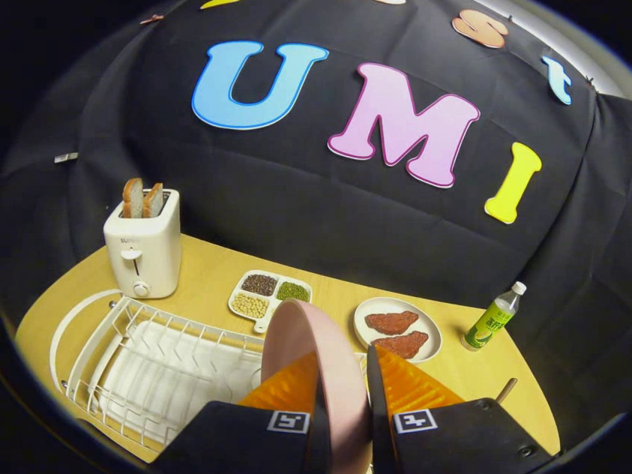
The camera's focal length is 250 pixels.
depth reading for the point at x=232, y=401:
24cm.
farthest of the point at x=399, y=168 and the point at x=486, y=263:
The point at x=486, y=263.
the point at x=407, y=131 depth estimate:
51cm.
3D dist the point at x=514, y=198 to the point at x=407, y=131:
44cm.
